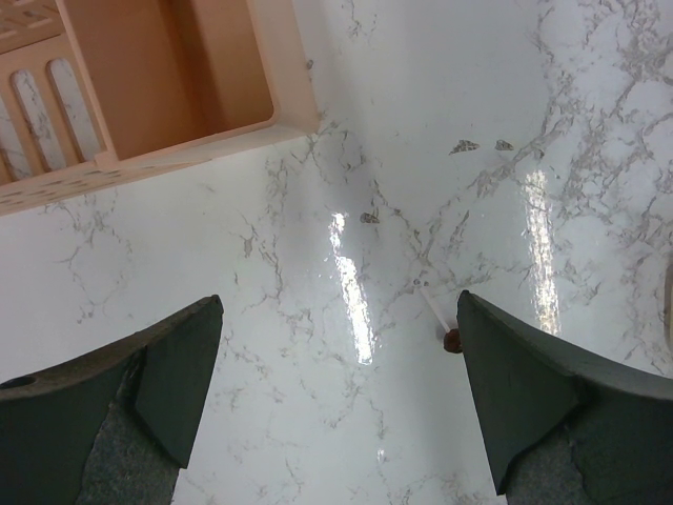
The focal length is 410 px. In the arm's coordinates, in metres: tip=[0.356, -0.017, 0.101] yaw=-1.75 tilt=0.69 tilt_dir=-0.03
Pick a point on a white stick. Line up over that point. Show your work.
White stick: at (424, 291)
Going straight down, the gripper lands at: (359, 254)
Gap right in the picture ≈ 0.037 m
Gap up in the picture ≈ -0.022 m
Picture right, in the arm's axes = (cos(yaw), sin(yaw)) = (cos(-1.75), sin(-1.75)) = (-0.178, -0.984)
Picture up, in the arm's axes = (-sin(yaw), cos(yaw)) = (0.984, -0.178)
Move = gap right · picture right + gap up · picture up = 0.037 · (-0.178, -0.984) + (-0.022) · (0.984, -0.178) = (-0.028, -0.032) m
Goal = tip + move = (0.356, -0.017) + (-0.028, -0.032) = (0.328, -0.049) m
Length of the move = √((-0.028)² + (-0.032)²) = 0.043 m
Lined up already (within 0.02 m)? 0.043 ≥ 0.02, so no
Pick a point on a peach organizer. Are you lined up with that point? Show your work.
Peach organizer: at (185, 81)
Going straight down, the gripper lands at: (359, 254)
Gap right in the picture ≈ -0.089 m
Gap up in the picture ≈ 0.094 m
Picture right, in the arm's axes = (cos(yaw), sin(yaw)) = (cos(-1.75), sin(-1.75)) = (-0.178, -0.984)
Picture up, in the arm's axes = (-sin(yaw), cos(yaw)) = (0.984, -0.178)
Move = gap right · picture right + gap up · picture up = -0.089 · (-0.178, -0.984) + 0.094 · (0.984, -0.178) = (0.108, 0.071) m
Goal = tip + move = (0.356, -0.017) + (0.108, 0.071) = (0.464, 0.054) m
Length of the move = √(0.108² + 0.071²) = 0.129 m
Lined up (within 0.02 m)? 0.129 ≥ 0.02, so no
